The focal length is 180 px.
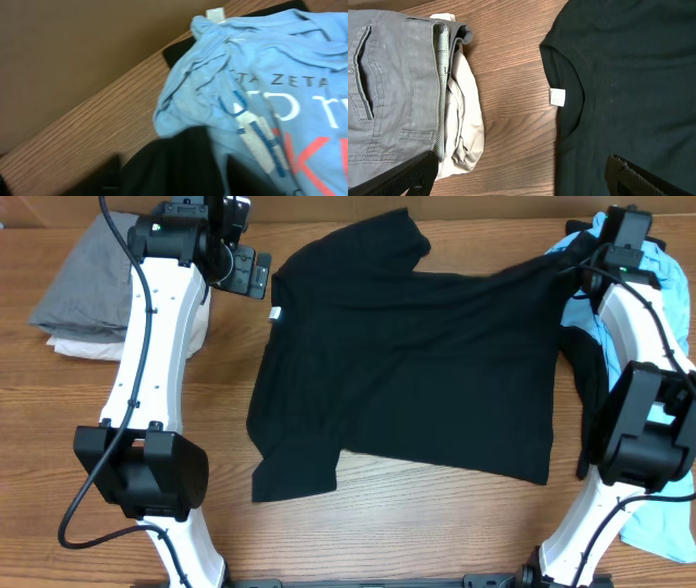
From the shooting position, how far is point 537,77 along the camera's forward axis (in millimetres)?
313

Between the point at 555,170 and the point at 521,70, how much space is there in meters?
0.183

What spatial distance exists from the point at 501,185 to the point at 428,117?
0.174m

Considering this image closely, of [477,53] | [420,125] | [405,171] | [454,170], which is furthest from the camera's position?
[477,53]

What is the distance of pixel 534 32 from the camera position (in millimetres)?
317

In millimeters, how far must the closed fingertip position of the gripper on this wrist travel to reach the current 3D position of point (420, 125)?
193

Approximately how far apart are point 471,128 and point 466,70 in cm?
9.8

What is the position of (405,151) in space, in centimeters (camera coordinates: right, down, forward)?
(-15.0, 6.7, 22.3)

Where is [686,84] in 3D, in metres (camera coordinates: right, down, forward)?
(0.264, -0.022, 0.281)

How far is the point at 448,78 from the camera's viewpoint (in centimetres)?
25.5

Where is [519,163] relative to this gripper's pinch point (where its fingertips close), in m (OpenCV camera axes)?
(-0.005, 0.081, 0.215)

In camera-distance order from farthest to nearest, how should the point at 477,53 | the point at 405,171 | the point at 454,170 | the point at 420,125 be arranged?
the point at 477,53 > the point at 454,170 > the point at 420,125 > the point at 405,171

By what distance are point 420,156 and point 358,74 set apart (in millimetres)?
229

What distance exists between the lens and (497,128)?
0.319 meters

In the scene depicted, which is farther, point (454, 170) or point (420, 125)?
point (454, 170)

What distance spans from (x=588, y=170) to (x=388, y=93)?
1.056 feet

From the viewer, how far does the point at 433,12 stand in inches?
13.58

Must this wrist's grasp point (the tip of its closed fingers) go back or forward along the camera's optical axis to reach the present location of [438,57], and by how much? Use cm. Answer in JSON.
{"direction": "forward", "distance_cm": 13.8}

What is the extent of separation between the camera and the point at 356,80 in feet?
0.749

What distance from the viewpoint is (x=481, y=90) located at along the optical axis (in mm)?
326

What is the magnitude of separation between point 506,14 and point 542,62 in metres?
0.116

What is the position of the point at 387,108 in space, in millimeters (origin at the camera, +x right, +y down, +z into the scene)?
(-187, 15, 241)

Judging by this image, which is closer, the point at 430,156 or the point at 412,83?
the point at 430,156

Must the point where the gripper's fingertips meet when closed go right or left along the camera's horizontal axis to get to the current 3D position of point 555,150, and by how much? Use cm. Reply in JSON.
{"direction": "right", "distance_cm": 5.8}

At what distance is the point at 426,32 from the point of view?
0.210m

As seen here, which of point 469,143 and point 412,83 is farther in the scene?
point 469,143

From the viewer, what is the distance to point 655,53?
289 millimetres
